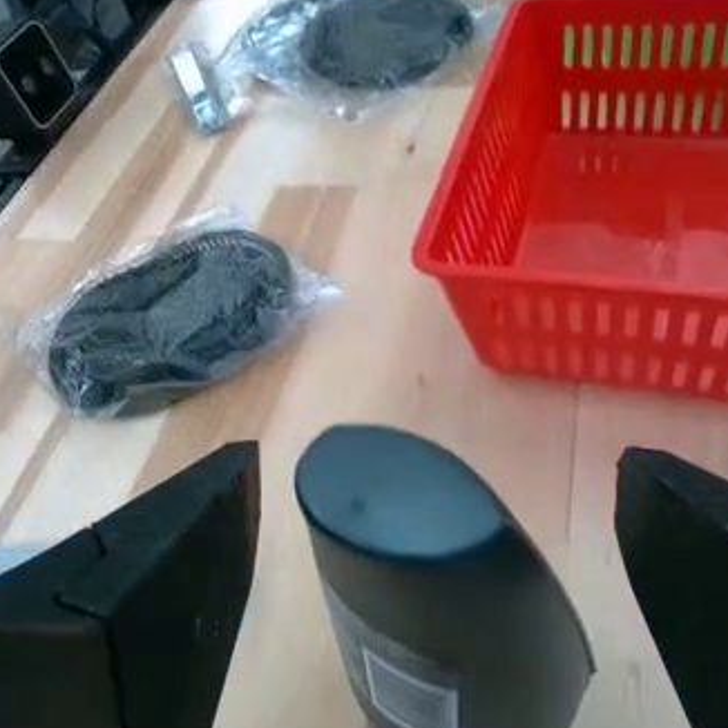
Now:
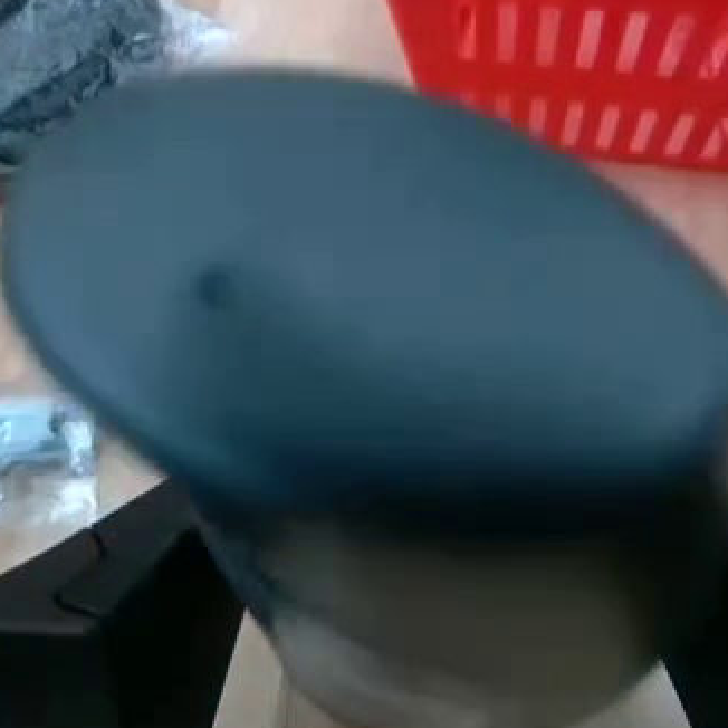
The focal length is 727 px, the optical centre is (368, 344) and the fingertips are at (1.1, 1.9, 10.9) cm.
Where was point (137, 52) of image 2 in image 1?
[274, 302]
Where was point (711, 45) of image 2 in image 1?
[653, 323]
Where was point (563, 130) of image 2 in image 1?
[571, 366]
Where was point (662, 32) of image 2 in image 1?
[620, 315]
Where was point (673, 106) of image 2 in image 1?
[642, 354]
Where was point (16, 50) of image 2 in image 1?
[193, 299]
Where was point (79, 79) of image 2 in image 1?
[235, 320]
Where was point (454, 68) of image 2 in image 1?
[491, 330]
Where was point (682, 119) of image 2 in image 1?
[651, 362]
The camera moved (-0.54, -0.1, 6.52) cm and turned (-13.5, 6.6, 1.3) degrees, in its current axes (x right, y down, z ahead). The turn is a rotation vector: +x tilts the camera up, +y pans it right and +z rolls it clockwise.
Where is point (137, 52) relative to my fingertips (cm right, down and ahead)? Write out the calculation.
Same point in image 1: (274, 302)
Lens distortion: small
Without the rotation = (274, 302) rotated by (13.5, -6.6, -1.3) degrees = (178, 125)
Parallax in y = 125 - 52 = 73 px
Pixels from centre = 125 - 344 = -219 px
Depth = (focal length * move down - pixels from centre * move ahead) / parallax = (727 * (-0.1) - (-219) * 6.52) / 73 = (-72.7 - (-1427.88)) / 73 = 1355.18 / 73 = 18.6 cm
Right of the camera = (x - centre x) * depth / focal length = (137 - 368) * 18.6 / 727 = -5.9 cm
Down from the camera = (y - centre y) * depth / focal length = (52 - 344) * 18.6 / 727 = -7.5 cm
From the fingertips = (right, down, depth) - fingertips = (-5.9, -7.5, 18.6) - (1.1, 1.9, 10.9) = (-7.0, -9.4, 7.7) cm
Would the fingertips close on that exact spot? no
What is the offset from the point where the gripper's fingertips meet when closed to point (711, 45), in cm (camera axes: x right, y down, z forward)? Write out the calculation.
Same point in image 1: (653, 323)
Lens distortion: small
Without the rotation = (653, 323) rotated by (13.5, -6.6, -1.3) degrees = (566, 145)
Parallax in x = 566 - 711 = -145 px
Pixels from centre = 566 - 368 = 198 px
Depth = (focal length * move right - pixels from centre * move ahead) / parallax = (727 * (-0.54) - 198 * 6.52) / (-145) = (-392.58 - 1290.96) / (-145) = -1683.54 / (-145) = 11.6 cm
Right of the camera = (x - centre x) * depth / focal length = (711 - 368) * 11.6 / 727 = 5.5 cm
Down from the camera = (y - centre y) * depth / focal length = (45 - 344) * 11.6 / 727 = -4.8 cm
From the fingertips = (right, down, depth) - fingertips = (5.5, -4.8, 11.6) - (1.1, 1.9, 10.9) = (4.4, -6.7, 0.7) cm
Would the fingertips close on that exact spot? no
